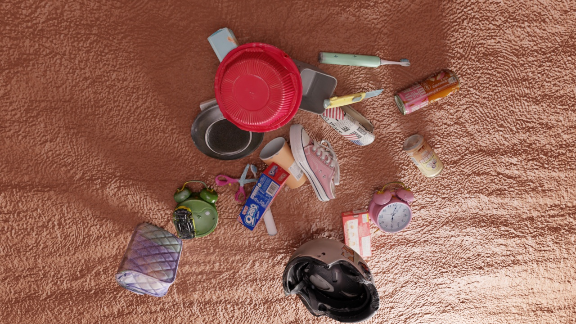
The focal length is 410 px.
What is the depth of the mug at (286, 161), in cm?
105.1
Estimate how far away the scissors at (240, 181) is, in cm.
107.9
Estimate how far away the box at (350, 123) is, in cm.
101.5
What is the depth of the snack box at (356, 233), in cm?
119.0
